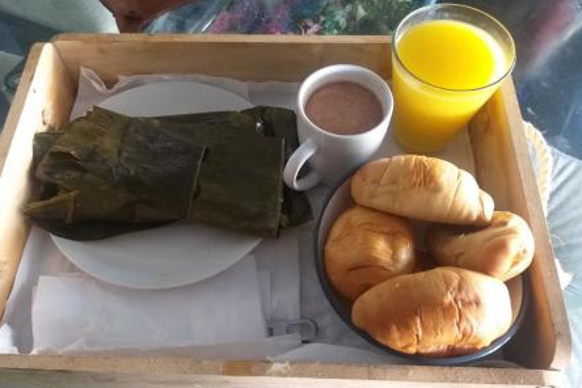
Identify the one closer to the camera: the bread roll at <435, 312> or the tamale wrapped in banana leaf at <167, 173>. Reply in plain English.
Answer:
The bread roll at <435, 312> and the tamale wrapped in banana leaf at <167, 173> differ in depth, and the closer of them is the bread roll.
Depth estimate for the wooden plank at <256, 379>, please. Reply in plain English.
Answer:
Seen from the camera, the wooden plank at <256, 379> lies at a depth of 58.2 centimeters.
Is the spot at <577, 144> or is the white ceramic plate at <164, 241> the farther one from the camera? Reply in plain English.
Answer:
Between the spot at <577, 144> and the white ceramic plate at <164, 241>, the object deeper in the scene is the spot at <577, 144>.
